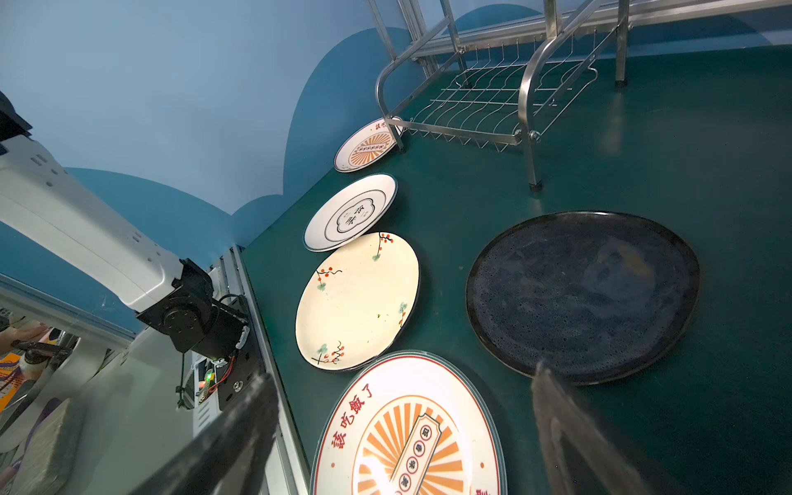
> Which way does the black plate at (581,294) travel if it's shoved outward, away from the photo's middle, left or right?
right
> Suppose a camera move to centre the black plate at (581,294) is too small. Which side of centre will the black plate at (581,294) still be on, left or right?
right
